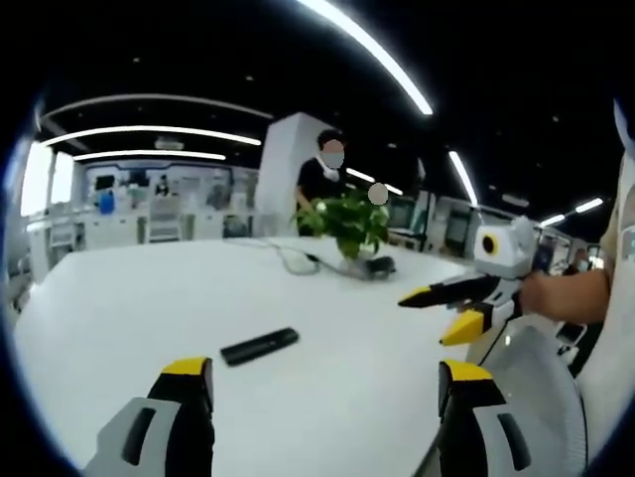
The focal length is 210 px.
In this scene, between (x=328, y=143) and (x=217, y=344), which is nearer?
(x=217, y=344)

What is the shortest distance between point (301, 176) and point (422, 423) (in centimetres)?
174.8

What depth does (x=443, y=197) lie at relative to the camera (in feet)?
12.692

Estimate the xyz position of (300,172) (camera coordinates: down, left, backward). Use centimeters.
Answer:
(-70.0, 23.9, -167.1)

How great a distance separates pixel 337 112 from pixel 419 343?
12.507 feet

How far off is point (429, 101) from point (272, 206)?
2.624 m

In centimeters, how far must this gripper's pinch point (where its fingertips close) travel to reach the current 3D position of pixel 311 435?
17.9

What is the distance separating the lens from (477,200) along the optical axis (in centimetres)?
352.8

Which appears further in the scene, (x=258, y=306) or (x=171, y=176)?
(x=171, y=176)

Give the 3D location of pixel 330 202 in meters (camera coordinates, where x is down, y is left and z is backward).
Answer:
(-0.215, -0.010, -0.835)

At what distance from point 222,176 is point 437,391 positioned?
4.434 meters

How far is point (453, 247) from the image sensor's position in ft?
12.760

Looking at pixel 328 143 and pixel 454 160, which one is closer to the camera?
pixel 328 143

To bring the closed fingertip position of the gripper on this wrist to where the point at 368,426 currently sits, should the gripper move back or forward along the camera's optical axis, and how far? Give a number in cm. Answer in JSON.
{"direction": "forward", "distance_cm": 8.0}

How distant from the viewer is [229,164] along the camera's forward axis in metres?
3.695

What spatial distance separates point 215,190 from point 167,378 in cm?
426.5

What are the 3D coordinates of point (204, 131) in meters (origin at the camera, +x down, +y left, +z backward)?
(-2.497, 2.496, -3.165)

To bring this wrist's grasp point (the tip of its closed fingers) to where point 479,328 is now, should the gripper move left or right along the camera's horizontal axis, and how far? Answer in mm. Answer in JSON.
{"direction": "right", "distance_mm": 150}

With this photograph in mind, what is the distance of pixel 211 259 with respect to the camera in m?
0.732

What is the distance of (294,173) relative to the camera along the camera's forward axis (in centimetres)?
279.0

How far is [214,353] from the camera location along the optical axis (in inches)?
11.45

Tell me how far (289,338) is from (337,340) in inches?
3.87

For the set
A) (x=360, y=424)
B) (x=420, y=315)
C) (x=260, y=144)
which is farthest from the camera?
(x=260, y=144)

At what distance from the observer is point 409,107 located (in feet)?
8.426

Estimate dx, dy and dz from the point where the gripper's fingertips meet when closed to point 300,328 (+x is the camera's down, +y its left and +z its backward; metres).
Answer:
(0.102, 0.057, -0.295)

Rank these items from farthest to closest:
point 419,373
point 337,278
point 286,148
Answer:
point 286,148 → point 337,278 → point 419,373

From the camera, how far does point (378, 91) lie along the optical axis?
238.9 cm
